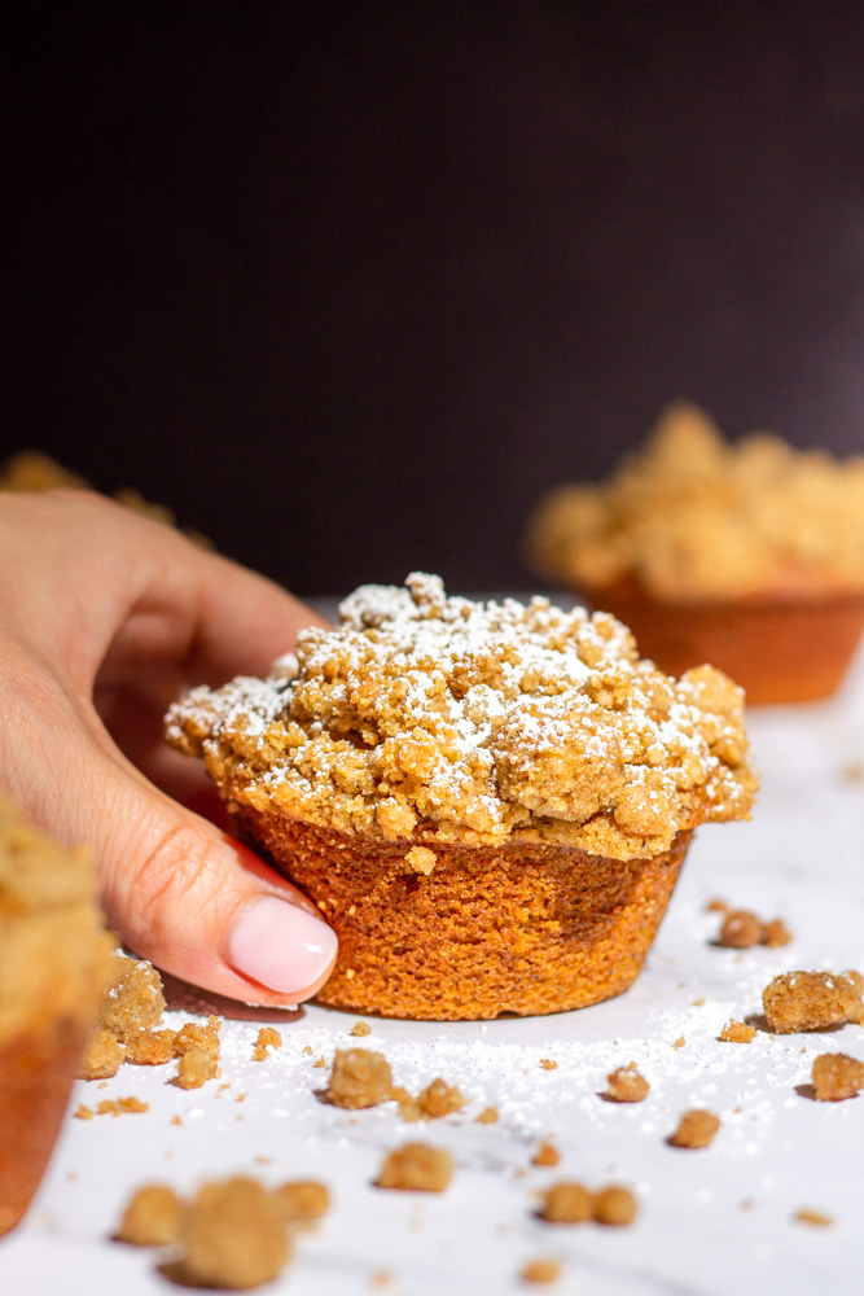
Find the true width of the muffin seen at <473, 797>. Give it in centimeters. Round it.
It's about 8 cm across.
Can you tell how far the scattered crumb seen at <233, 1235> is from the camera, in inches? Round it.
Approximately 8 in.
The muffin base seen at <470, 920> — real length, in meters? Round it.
I'd guess 0.06 m.
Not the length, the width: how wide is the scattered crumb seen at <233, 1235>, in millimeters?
About 13 mm.
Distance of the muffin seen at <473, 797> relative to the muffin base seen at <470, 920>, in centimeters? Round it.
The distance is about 2 cm.
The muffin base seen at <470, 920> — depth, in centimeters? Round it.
Looks like 27 cm.
